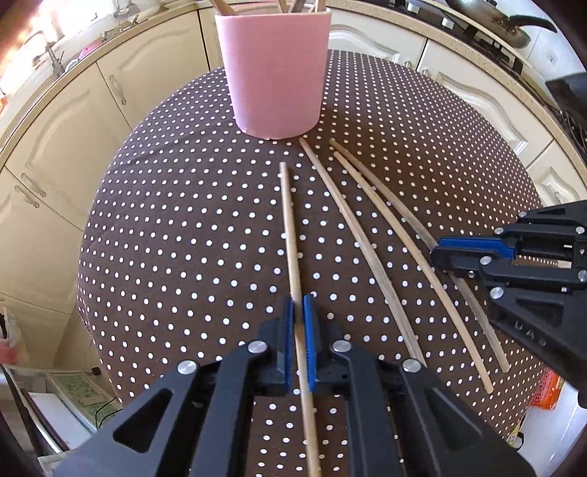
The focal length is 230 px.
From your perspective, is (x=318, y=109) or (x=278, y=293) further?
(x=318, y=109)

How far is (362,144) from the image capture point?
176mm

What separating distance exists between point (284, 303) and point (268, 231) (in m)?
0.053

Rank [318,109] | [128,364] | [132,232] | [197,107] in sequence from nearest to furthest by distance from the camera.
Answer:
[128,364] → [132,232] → [318,109] → [197,107]

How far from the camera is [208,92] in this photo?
0.678ft

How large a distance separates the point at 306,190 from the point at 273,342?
108 mm

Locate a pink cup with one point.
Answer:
(273, 73)

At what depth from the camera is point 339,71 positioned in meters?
0.230

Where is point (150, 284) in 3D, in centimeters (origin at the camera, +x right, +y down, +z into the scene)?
(-9.8, 2.6, 13.0)

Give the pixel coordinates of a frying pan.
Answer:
[495, 26]

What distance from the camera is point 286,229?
143 millimetres

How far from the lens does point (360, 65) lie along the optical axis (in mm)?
242

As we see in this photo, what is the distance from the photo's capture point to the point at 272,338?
0.270 ft

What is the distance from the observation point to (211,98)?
7.90 inches

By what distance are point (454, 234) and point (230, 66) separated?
210 millimetres

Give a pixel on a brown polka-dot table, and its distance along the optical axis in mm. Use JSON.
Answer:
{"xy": [176, 228], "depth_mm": 143}

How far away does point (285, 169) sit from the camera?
161mm

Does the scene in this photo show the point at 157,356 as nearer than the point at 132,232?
Yes

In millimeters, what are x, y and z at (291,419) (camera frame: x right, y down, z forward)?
(-2, 100, 102)

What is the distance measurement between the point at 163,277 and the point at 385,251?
5.79 inches
